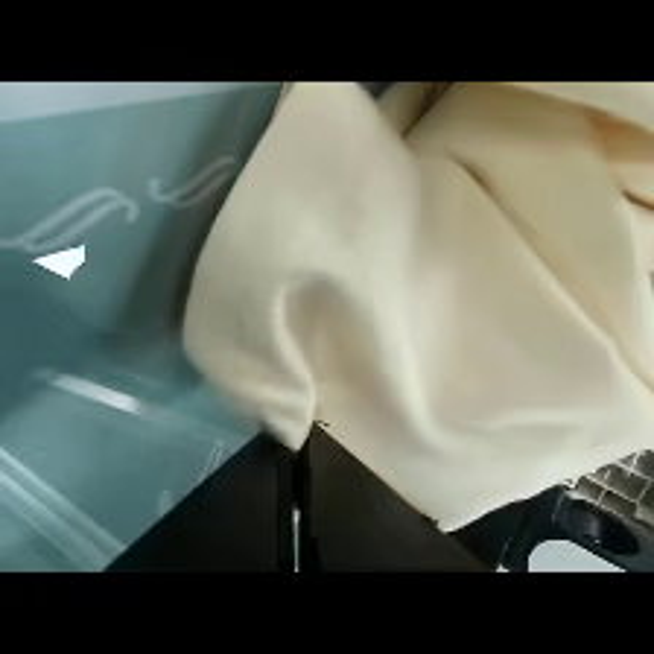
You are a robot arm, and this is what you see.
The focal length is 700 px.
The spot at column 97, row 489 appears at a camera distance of 17.3 centimeters.
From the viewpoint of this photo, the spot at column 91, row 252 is 13.4 centimeters away.
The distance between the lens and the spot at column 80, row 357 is 14.5 centimeters.
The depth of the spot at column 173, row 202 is 14.8 centimeters.
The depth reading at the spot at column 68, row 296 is 13.4 centimeters.
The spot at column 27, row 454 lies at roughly 14.5 centimeters from the camera.
